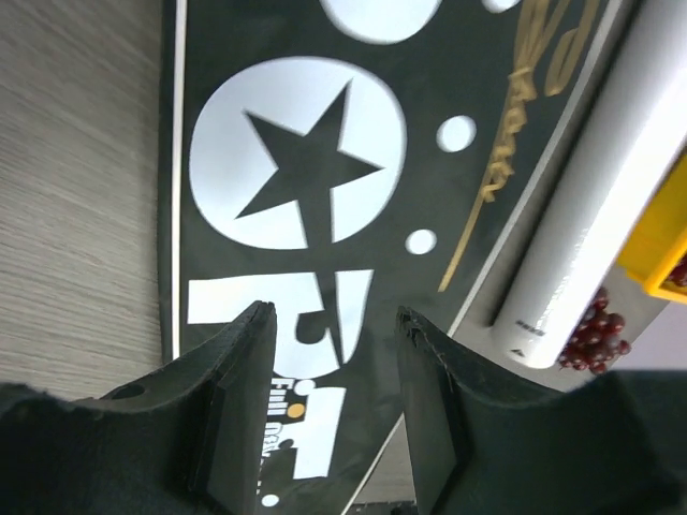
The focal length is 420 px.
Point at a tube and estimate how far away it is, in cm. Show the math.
Location: (585, 215)
Edge pixels: (566, 165), (647, 202)
Apparent size = √((647 − 566)² + (202 − 165)²) = 89 px
Actual size ≈ 6.7 cm
Depth = focal length × actual size ÷ apparent size = 420 × 6.7 ÷ 89 = 31.6 cm
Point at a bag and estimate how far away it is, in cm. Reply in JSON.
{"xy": [323, 161], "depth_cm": 19.9}
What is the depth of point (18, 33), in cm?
14.2
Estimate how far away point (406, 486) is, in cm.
54.8
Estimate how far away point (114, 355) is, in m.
0.23
